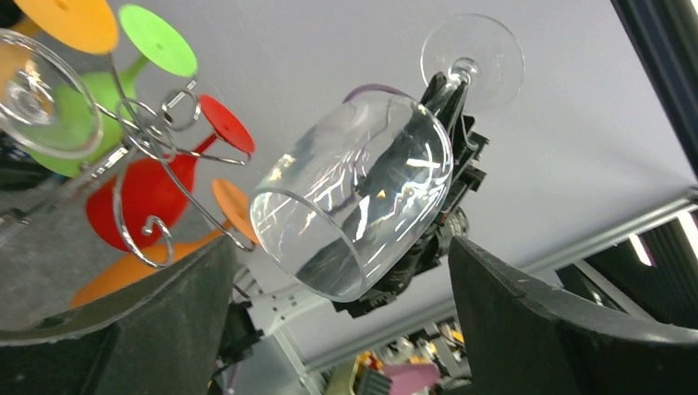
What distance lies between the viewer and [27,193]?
0.54m

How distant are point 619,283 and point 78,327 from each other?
5.97 m

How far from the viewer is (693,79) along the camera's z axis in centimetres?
223.3

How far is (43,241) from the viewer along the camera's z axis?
531 mm

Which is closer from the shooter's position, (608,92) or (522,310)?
(522,310)

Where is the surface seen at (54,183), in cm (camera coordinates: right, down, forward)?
(-43.8, -2.1, 58.7)

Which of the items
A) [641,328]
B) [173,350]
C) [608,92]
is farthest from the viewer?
[608,92]

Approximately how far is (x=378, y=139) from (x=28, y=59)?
0.20 metres

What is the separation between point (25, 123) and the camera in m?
0.19

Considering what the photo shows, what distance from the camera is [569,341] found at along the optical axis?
7.0 cm

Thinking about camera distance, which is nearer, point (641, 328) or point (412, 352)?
point (641, 328)

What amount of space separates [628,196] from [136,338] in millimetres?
921

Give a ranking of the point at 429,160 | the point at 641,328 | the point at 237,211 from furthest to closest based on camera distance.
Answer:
the point at 237,211, the point at 429,160, the point at 641,328

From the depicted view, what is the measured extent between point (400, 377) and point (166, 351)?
1104 millimetres

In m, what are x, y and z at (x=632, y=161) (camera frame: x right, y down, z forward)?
(0.551, -0.069, 0.768)

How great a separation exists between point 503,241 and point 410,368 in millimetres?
512

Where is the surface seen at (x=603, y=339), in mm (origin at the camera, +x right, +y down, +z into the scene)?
(39, 22, 61)

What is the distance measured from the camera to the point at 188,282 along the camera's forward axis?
0.343 feet

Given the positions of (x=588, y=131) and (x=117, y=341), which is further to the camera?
(x=588, y=131)

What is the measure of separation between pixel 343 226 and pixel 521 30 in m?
0.78

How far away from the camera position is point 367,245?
0.450ft

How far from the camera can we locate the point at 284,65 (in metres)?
0.84

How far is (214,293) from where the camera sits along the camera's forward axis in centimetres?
12.5
